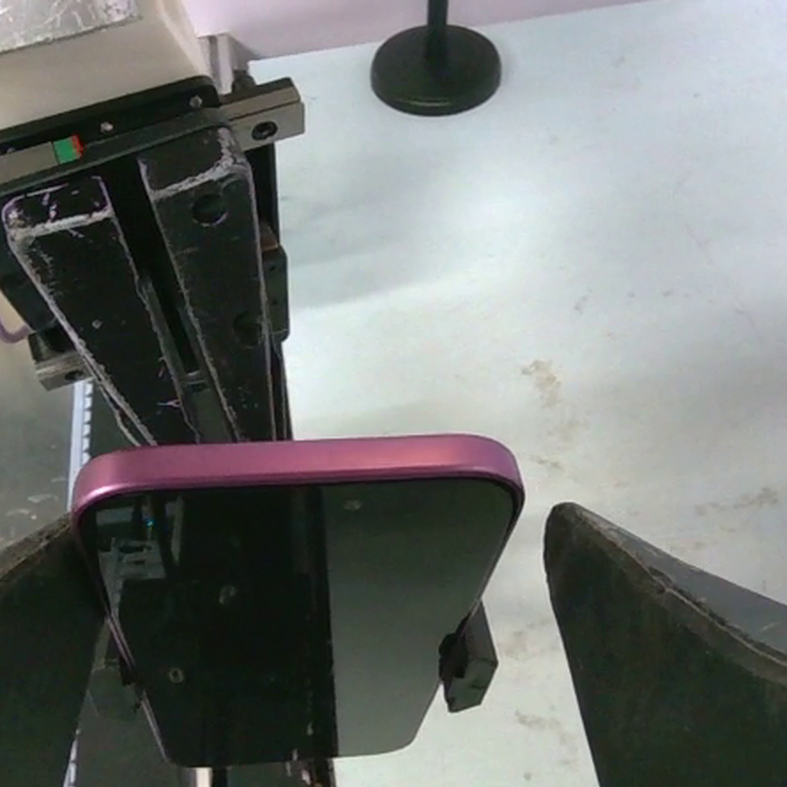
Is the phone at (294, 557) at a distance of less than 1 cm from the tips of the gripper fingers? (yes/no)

No

